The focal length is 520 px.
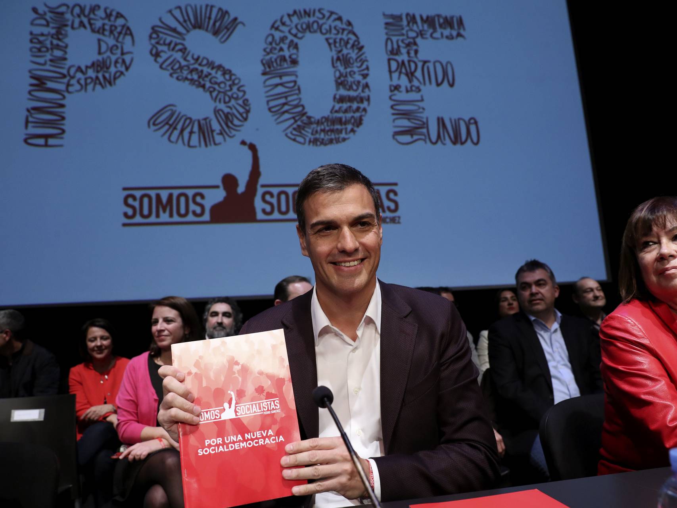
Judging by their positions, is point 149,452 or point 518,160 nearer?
point 149,452

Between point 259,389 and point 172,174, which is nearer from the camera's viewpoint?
point 259,389

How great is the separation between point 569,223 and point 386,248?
1.71 meters

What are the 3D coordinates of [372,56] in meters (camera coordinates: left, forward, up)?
(-0.30, 4.62, 1.75)

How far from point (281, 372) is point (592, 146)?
461 centimetres

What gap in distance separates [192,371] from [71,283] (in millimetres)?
3568

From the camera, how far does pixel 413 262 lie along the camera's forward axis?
14.7ft

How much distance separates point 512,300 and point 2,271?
168 inches

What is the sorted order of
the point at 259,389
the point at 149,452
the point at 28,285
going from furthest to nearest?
the point at 28,285 → the point at 149,452 → the point at 259,389

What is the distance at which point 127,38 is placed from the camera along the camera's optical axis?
14.5ft

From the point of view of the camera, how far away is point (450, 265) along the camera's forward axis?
452 centimetres

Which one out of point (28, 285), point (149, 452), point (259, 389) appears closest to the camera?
point (259, 389)

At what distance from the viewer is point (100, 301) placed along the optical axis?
13.8ft

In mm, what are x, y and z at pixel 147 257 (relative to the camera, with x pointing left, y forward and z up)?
(1557, 4291, -28)

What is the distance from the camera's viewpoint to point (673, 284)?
1691 millimetres

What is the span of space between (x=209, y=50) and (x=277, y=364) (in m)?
3.98

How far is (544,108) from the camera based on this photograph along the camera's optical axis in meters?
4.78

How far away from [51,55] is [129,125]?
826 millimetres

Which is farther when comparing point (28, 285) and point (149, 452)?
point (28, 285)

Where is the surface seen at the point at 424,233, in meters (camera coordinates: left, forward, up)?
(-0.75, 4.51, 0.18)

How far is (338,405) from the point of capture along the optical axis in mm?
1608

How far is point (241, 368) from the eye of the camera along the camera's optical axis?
3.80 feet

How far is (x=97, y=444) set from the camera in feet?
11.6
